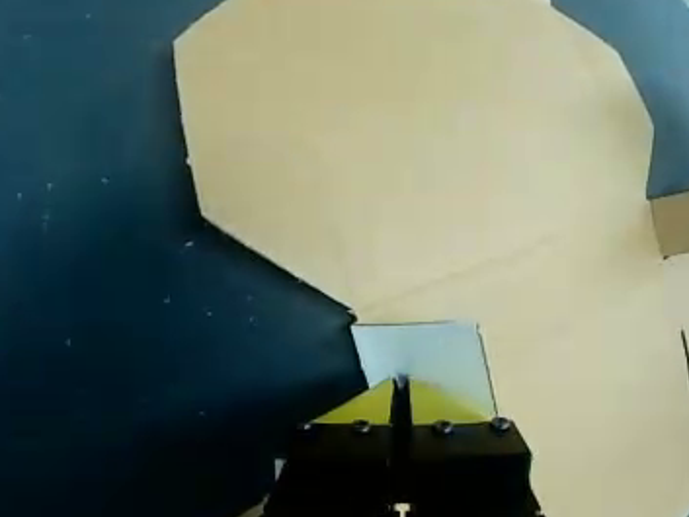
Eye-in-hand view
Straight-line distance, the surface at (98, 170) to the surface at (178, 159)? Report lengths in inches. It comes to 1.1 in.
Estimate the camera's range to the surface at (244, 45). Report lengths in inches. I'd say 5.0 in.
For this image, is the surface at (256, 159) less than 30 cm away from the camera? yes
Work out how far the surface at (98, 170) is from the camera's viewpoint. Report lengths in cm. The surface at (98, 170) sits about 11.0 cm away.
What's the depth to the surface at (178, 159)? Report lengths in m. Maybe 0.119 m.
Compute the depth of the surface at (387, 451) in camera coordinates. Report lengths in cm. About 7.4 cm.
